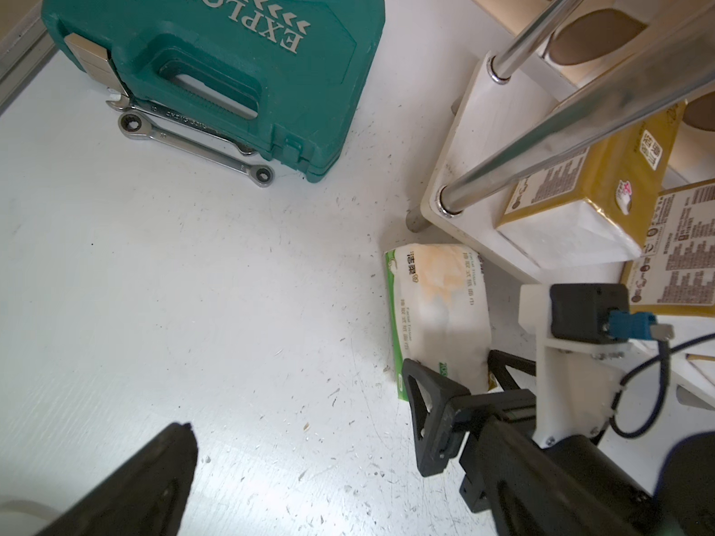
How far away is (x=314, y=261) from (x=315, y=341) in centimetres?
7.4

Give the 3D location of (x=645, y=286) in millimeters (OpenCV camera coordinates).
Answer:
(284, 17, 319)

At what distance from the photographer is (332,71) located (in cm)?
27.2

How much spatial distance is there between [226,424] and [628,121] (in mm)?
329

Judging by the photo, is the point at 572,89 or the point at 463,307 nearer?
the point at 463,307

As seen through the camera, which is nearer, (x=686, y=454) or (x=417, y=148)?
(x=686, y=454)

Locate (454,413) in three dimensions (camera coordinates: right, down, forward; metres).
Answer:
(0.060, 0.085, 0.193)

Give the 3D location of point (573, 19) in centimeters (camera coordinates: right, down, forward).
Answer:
(29.5, -32.1, 43.6)

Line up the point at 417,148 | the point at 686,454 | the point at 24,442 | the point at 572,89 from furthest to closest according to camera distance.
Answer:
1. the point at 572,89
2. the point at 417,148
3. the point at 24,442
4. the point at 686,454

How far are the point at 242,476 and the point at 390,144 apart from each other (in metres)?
0.34

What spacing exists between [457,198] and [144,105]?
292mm

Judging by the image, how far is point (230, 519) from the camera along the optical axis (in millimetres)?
248

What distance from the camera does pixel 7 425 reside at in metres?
0.21

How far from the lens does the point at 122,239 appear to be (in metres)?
0.25

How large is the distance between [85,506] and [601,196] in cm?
30.1

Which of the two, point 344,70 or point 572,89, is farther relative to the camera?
point 572,89

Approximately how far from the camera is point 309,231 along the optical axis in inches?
12.02

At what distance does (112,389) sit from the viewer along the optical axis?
233mm

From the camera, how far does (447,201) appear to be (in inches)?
10.84

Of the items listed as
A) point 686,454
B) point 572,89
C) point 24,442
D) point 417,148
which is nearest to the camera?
point 686,454

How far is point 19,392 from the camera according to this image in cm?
21.3

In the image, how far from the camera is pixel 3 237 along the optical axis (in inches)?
8.72

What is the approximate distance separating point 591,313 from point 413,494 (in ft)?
0.78
